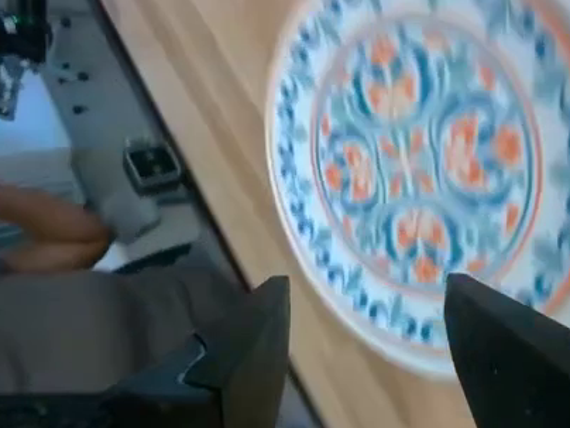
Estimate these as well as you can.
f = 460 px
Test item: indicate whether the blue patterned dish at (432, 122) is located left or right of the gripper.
right
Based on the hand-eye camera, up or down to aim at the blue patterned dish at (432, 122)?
up
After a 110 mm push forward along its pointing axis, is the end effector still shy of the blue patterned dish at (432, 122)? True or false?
true
